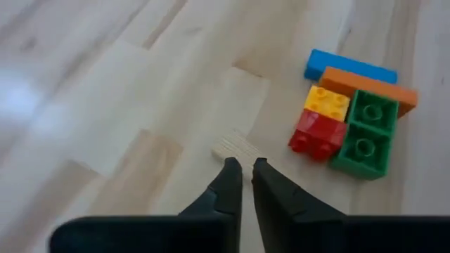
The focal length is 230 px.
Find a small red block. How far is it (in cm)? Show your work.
Position in the image: (319, 134)
Edges: (297, 127), (340, 145)
Size in the image = √((340 − 297)² + (145 − 127)²) = 47 px
Physical size ≈ 3.1 cm
Depth = focal length × physical size / size in the image = 230 × 3.1 / 47 = 15.2 cm
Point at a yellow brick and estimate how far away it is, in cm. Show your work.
Position in the image: (327, 102)
Edges: (307, 96), (346, 109)
Size in the image = √((346 − 307)² + (109 − 96)²) = 41 px
Physical size ≈ 3.2 cm
Depth = focal length × physical size / size in the image = 230 × 3.2 / 41 = 18.0 cm
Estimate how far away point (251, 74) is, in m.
0.219
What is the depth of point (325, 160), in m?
0.181
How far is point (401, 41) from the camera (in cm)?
23.1
